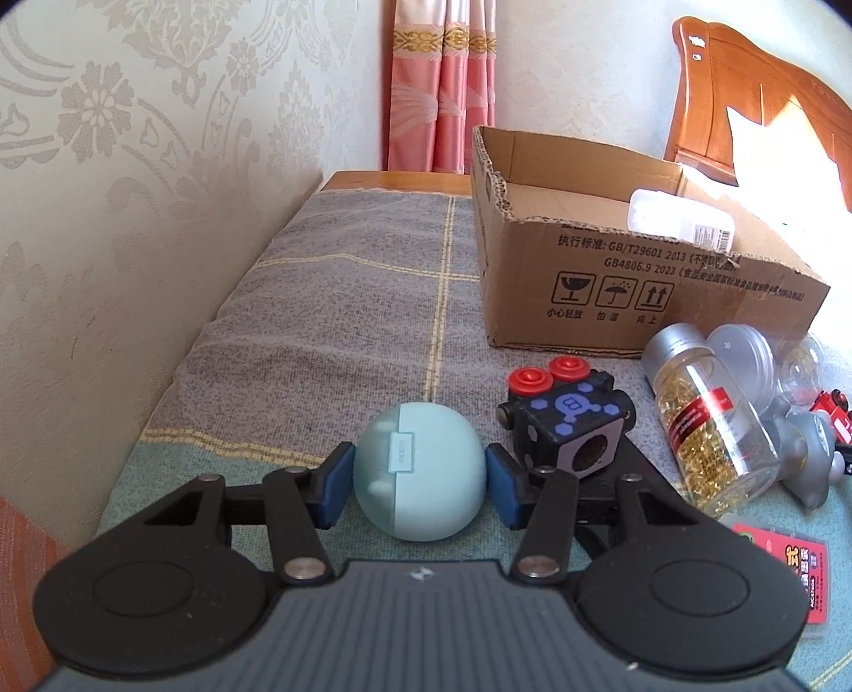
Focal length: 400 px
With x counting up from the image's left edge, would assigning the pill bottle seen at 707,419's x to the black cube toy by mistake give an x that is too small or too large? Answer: too large
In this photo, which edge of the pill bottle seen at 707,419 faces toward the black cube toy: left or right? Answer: left
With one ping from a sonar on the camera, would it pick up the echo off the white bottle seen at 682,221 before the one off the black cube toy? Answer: no
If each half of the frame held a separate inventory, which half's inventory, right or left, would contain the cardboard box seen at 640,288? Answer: right
